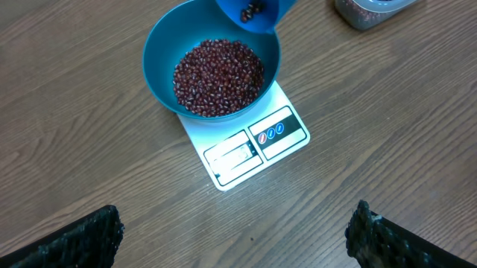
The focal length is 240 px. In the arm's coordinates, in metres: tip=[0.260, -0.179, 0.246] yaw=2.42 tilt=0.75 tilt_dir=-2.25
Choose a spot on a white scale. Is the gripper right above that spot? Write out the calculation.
White scale: at (241, 144)
Where the gripper would land: (246, 211)
Error right in the image ≈ -0.006 m
Error up in the image ≈ 0.090 m
Image right, in the arm's axes = (cos(yaw), sin(yaw)) = (cos(2.42), sin(2.42)) = (-0.751, 0.661)
Image up, in the arm's axes = (-sin(yaw), cos(yaw)) = (-0.661, -0.751)
Move = error right × image right + error up × image up = -0.006 × (-0.751, 0.661) + 0.090 × (-0.661, -0.751) = (-0.055, -0.072) m
Target = tip + move = (0.260, -0.179) + (-0.055, -0.072) = (0.205, -0.251) m
Length of the move = √((-0.055)² + (-0.072)²) = 0.091 m
Lined up (within 0.02 m)? 0.091 ≥ 0.02, so no
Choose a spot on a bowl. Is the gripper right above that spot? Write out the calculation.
Bowl: at (196, 21)
Where the gripper would land: (246, 211)
Error right in the image ≈ -0.068 m
Error up in the image ≈ 0.251 m
Image right, in the arm's axes = (cos(yaw), sin(yaw)) = (cos(2.42), sin(2.42)) = (-0.751, 0.661)
Image up, in the arm's axes = (-sin(yaw), cos(yaw)) = (-0.661, -0.751)
Move = error right × image right + error up × image up = -0.068 × (-0.751, 0.661) + 0.251 × (-0.661, -0.751) = (-0.115, -0.233) m
Target = tip + move = (0.260, -0.179) + (-0.115, -0.233) = (0.145, -0.412) m
Length of the move = √((-0.115)² + (-0.233)²) = 0.260 m
Lined up (within 0.02 m)? 0.260 ≥ 0.02, so no
